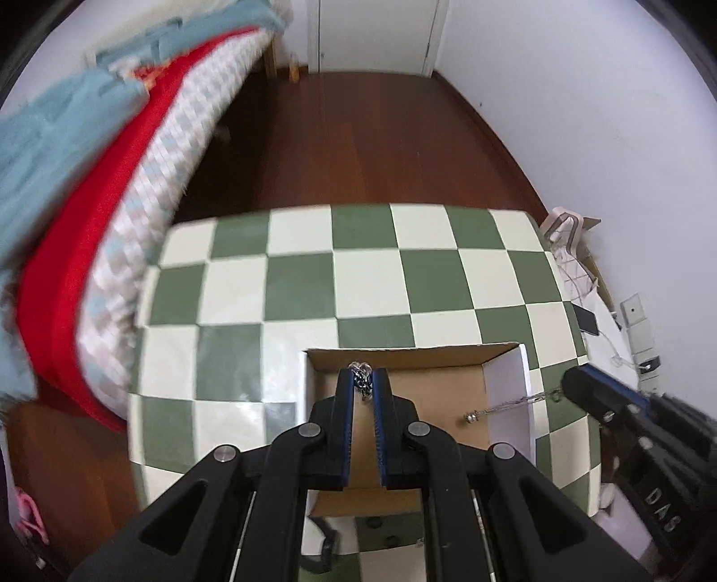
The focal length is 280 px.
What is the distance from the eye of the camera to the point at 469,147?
45.06 inches

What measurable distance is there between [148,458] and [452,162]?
1.342 m

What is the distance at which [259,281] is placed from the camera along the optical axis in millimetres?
279

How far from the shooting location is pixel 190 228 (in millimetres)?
302

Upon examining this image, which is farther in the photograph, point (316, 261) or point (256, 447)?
point (316, 261)

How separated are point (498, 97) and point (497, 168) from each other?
0.413 metres

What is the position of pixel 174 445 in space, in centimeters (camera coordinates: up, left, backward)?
(-14.2, 18.6, -20.1)

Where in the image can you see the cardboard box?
(509, 385)

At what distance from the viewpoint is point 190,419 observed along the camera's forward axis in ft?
0.705

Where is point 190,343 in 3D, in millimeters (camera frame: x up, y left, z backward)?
(-42, 177, -246)

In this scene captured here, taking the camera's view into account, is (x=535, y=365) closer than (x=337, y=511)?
No

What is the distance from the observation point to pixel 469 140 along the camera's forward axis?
1.173m

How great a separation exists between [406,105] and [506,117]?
1.897ft

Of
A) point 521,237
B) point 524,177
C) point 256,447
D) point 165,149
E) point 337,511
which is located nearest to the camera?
point 337,511

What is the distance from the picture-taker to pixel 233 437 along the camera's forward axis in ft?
0.703

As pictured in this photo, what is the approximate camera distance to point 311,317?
268 mm

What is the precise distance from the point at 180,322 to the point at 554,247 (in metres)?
0.827

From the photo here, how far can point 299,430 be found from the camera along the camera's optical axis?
0.075m
